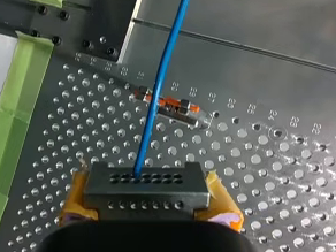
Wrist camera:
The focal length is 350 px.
- How distant is the surface at 187,153 from the surface at 189,139? (Unit: m)
- The direct distance between the surface at 189,139 and the surface at 187,153 works out to 0.014m.
- How far away from the viewer does the surface at 202,159 sit? (Unit: m)
- The depth of the surface at 202,159 is 0.354m.
- What's the z-distance of the perforated worktop at 298,177 from the camera? (Unit: m)
- The distance from the camera to the perforated worktop at 298,177 comes out to 0.334m.
